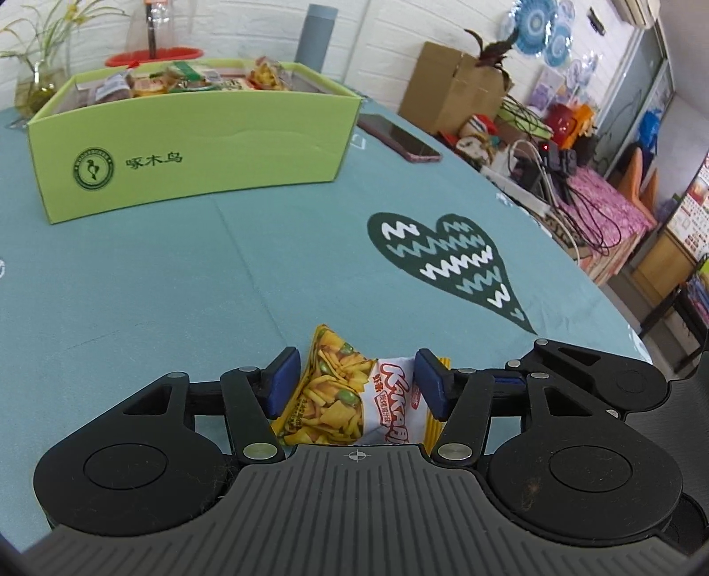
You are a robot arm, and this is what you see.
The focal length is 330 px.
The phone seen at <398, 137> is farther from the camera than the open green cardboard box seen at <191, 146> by 25 centimetres.
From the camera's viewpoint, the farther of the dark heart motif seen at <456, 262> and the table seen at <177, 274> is the dark heart motif.
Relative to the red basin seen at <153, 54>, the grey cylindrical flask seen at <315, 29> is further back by 9 centimetres.
